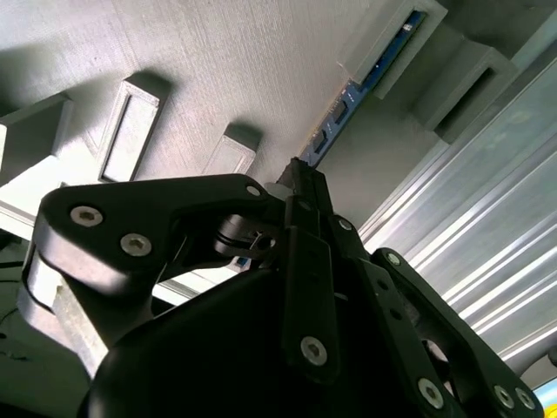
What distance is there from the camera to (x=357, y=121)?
0.527 feet

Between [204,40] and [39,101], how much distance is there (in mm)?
76

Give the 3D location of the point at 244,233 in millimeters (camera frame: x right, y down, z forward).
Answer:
(-11, 9, 114)

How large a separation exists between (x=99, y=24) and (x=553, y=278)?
0.287 m

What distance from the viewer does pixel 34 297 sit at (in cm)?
8.1

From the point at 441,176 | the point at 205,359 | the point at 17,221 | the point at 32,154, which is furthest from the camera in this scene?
the point at 17,221

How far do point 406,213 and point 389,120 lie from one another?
2.32 inches

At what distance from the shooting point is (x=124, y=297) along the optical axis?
0.073 m

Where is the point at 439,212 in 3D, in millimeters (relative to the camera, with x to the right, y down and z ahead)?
(90, 3, 192)

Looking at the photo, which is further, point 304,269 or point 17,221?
point 17,221

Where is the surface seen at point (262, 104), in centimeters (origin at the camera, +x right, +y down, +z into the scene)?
(-0.7, -4.7, 15.7)

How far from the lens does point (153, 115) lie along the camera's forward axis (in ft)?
0.500

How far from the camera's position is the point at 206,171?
167 mm

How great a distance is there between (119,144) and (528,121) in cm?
19.5

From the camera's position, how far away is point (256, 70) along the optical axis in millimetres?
150

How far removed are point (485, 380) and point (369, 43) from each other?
0.113 metres

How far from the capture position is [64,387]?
166.3 cm

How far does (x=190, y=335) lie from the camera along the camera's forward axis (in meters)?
0.065

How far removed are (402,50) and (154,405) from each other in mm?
128

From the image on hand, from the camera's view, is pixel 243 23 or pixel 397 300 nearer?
pixel 397 300

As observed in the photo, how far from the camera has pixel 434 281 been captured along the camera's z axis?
221 mm

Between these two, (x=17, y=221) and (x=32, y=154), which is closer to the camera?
(x=32, y=154)

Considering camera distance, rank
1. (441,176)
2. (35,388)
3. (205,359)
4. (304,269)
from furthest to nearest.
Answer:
1. (35,388)
2. (441,176)
3. (304,269)
4. (205,359)
